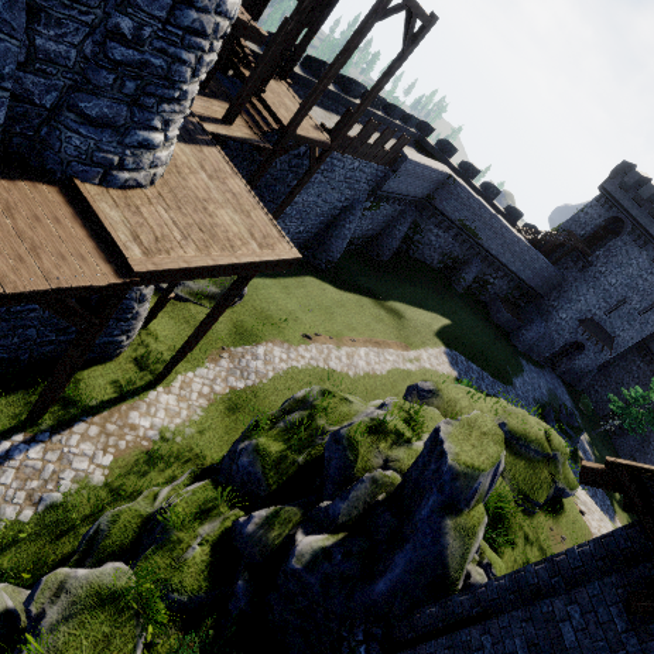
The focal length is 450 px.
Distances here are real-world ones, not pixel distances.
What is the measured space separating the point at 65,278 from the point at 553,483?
16.6 meters

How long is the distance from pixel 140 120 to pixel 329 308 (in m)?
17.8

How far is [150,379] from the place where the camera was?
14.7 m

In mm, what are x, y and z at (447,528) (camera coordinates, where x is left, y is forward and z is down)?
(-2303, 8421, 3852)

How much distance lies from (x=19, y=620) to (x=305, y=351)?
13.1m

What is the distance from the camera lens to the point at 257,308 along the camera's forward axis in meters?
21.2

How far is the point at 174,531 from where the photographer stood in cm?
934

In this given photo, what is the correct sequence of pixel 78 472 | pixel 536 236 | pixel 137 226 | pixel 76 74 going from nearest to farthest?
pixel 76 74 < pixel 137 226 < pixel 78 472 < pixel 536 236

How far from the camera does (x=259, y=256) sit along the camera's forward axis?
37.6 feet

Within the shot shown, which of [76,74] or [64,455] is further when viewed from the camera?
[64,455]

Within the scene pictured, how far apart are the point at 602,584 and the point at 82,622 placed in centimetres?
789

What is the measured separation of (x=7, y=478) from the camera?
1076 cm

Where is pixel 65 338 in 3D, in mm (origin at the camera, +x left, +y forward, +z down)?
(6696, 12442, 295)

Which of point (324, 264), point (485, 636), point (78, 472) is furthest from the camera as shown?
point (324, 264)

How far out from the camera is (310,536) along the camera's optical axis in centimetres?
878

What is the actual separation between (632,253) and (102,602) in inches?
1660

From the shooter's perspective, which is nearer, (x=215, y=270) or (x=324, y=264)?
(x=215, y=270)

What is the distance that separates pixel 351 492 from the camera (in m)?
9.40

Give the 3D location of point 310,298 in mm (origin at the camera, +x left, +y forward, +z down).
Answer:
(884, 26022, -1609)

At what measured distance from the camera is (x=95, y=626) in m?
7.68

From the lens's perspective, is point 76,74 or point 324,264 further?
point 324,264

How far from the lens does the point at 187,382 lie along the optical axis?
15.5 meters

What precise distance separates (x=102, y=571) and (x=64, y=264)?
210 inches
